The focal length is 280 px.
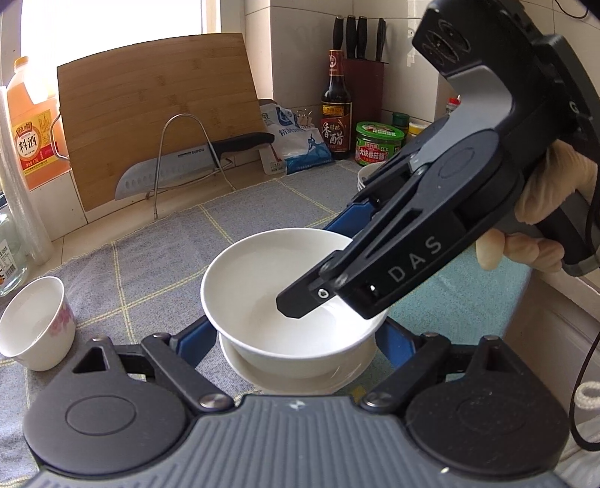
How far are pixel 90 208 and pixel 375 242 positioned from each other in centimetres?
41.8

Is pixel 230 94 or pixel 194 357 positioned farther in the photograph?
pixel 230 94

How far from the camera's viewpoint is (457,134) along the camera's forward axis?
0.107 metres

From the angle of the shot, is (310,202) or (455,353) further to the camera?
(310,202)

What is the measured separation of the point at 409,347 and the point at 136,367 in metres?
0.106

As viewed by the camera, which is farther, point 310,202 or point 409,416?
point 310,202

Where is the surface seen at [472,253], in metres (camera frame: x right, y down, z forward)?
(0.234, 0.002, 0.322)

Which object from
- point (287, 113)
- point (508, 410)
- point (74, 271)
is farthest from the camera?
point (287, 113)

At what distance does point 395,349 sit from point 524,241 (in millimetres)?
93

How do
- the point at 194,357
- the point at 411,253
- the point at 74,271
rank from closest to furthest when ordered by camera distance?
1. the point at 411,253
2. the point at 194,357
3. the point at 74,271

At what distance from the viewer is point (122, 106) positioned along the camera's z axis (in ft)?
1.075

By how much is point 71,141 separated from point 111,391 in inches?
16.66

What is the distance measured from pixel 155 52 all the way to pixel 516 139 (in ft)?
1.647

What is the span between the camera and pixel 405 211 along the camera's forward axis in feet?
0.305

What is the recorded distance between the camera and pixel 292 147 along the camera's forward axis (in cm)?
51.5

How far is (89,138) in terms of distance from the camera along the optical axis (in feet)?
1.010

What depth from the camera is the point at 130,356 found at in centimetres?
8.3

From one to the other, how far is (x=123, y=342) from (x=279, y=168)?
16.72 inches

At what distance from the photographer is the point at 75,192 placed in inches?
14.52

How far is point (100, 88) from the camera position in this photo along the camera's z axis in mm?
295

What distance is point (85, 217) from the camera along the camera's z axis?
15.83 inches

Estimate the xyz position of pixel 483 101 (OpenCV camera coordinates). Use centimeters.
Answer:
(8.7, -7.0, 9.5)

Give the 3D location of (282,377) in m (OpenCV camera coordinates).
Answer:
(-0.007, 0.062, 0.128)
